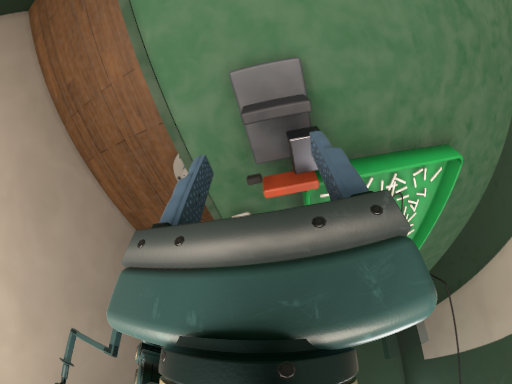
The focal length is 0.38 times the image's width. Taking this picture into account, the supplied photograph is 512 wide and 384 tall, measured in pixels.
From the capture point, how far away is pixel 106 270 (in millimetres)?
1166

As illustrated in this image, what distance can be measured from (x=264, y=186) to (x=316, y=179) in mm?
70

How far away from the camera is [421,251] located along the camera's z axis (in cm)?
53.7

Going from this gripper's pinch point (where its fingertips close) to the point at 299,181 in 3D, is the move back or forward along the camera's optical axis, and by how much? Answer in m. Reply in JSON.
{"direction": "forward", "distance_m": 0.101}

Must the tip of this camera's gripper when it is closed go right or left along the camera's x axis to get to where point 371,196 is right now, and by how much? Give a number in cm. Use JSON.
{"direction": "right", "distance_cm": 3.9}

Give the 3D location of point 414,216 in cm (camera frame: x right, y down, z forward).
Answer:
(41.9, 6.5, 38.9)

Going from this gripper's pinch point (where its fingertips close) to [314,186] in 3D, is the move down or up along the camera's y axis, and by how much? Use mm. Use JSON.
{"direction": "down", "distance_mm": 23}

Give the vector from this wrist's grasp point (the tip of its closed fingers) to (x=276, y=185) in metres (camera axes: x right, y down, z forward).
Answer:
(0.025, 0.022, 0.106)

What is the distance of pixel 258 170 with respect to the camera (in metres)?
0.315

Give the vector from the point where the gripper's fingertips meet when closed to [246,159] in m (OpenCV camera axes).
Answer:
(-0.017, -0.021, 0.152)

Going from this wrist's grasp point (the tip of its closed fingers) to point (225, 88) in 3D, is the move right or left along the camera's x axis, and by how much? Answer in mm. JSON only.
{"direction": "left", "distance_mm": 42}

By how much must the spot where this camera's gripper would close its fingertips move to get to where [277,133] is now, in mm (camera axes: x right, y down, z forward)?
(27, -49, 104)

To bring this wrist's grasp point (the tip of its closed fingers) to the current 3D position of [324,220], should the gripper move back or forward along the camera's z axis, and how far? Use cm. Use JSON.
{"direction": "back", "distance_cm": 9.1}

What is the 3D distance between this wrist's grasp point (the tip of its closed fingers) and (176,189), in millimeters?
68

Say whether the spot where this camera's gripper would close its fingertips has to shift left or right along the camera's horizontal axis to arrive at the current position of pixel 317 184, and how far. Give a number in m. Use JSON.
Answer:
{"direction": "right", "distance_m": 0.079}

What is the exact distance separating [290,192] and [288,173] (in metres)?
0.031

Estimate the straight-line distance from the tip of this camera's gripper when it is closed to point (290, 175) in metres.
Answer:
0.124

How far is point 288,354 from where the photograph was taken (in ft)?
0.099

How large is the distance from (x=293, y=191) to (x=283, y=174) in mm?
32

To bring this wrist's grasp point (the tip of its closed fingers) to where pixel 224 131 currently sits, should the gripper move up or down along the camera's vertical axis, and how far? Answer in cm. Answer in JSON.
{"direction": "up", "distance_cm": 5.8}
